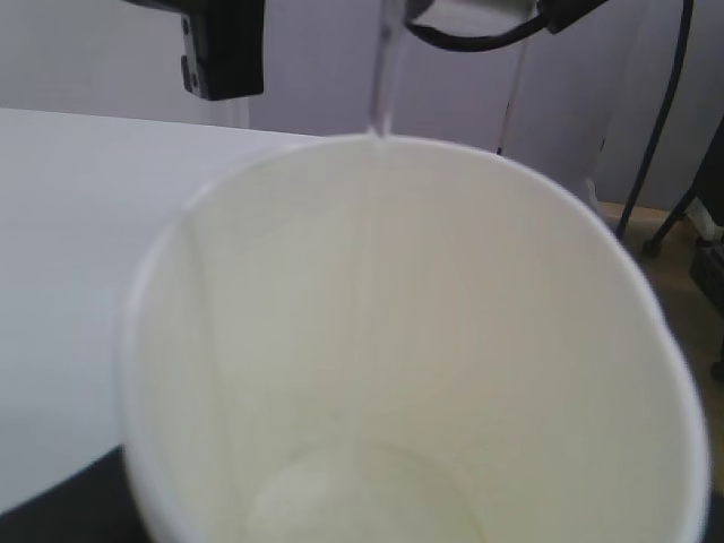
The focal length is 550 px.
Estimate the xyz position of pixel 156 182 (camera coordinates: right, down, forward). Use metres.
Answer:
(-0.180, -0.062, 0.489)

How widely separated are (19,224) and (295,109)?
1.224 m

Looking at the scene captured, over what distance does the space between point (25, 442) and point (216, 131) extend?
0.394 meters

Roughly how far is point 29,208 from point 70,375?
20.0cm

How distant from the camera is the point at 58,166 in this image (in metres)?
0.502

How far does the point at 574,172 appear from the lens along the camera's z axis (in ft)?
6.033

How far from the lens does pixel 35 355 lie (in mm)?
313

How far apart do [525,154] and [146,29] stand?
48.37 inches

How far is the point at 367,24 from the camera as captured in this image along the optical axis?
1.471m

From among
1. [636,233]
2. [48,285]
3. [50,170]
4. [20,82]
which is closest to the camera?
[48,285]

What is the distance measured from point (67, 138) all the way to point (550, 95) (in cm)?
144.2

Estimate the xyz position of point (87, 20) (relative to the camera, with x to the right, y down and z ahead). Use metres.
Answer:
(-0.384, -0.325, 0.787)

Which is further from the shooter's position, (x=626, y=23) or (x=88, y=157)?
(x=626, y=23)

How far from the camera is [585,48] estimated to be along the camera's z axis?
1.592 metres

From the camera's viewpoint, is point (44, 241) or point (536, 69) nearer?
point (44, 241)

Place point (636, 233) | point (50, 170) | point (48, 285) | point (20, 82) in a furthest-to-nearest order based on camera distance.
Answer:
point (636, 233) > point (20, 82) > point (50, 170) > point (48, 285)

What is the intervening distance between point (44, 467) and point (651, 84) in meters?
1.851

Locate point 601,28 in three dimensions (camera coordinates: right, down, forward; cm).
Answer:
(66.6, -62.5, 156.4)

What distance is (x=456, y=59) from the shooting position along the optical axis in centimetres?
155.7

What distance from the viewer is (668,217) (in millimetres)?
1856

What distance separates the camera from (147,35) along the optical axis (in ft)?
2.985

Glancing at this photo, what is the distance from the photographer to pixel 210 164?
0.529 m
